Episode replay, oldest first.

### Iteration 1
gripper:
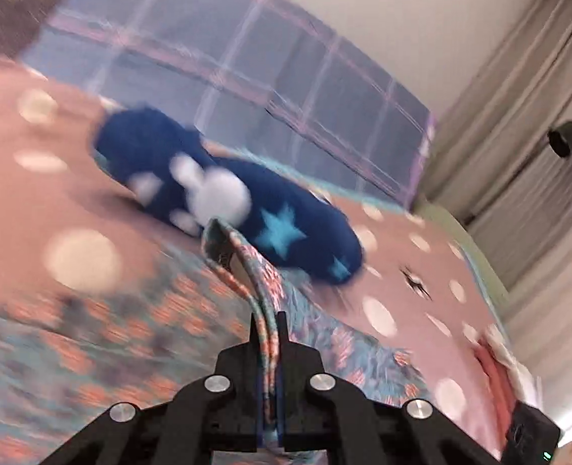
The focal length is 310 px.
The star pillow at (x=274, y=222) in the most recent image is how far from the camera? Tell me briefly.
Roughly 13.5 inches from the viewpoint.

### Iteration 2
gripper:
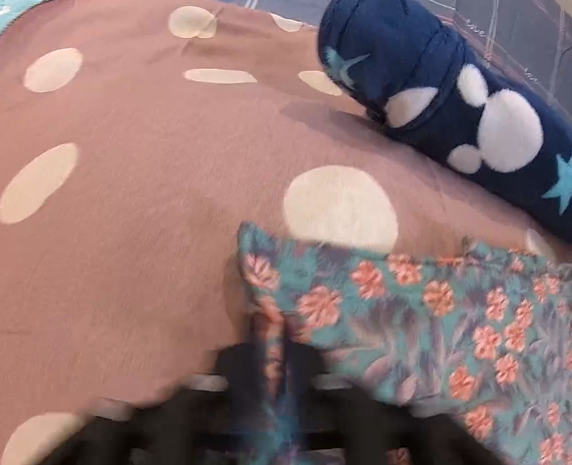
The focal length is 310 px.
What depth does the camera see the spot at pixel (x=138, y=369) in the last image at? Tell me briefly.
4.0 inches or so.
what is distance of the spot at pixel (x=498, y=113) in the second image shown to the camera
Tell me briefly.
Roughly 6.8 inches from the viewpoint.

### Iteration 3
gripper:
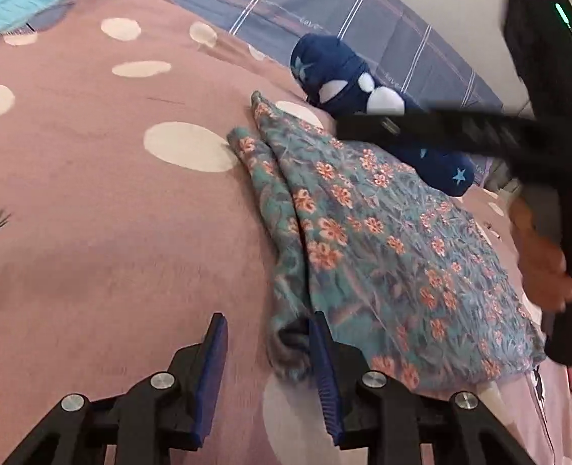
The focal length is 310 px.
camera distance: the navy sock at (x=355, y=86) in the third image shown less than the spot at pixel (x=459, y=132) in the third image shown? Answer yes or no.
no

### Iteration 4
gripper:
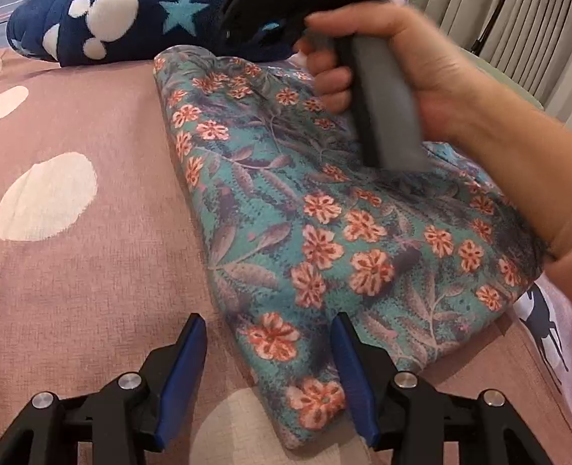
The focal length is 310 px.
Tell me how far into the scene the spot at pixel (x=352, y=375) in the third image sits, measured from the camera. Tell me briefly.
Its depth is about 3.3 inches.
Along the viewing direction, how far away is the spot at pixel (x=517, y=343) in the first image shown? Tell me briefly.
It's about 39.3 inches away.
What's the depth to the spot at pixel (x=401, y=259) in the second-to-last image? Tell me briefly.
Maybe 8.7 inches.
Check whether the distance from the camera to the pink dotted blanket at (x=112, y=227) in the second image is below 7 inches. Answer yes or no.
yes
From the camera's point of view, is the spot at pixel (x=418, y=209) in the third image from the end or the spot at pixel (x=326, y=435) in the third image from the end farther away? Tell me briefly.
Looks like the spot at pixel (x=418, y=209) in the third image from the end.
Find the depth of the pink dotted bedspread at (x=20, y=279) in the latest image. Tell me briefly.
3.8 inches.
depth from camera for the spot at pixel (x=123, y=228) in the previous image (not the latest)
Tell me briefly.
That's 5.2 inches.
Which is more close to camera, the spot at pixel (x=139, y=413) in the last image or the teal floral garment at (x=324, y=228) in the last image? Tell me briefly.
The spot at pixel (x=139, y=413) in the last image is nearer.
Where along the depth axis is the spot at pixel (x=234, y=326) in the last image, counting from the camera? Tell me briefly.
About 4.3 inches.
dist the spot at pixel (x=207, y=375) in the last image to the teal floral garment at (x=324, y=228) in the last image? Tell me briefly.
My estimate is 3.0 inches.
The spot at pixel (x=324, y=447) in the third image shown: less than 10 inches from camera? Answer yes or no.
yes
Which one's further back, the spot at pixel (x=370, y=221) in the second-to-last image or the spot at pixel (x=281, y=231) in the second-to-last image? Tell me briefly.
Probably the spot at pixel (x=370, y=221) in the second-to-last image.
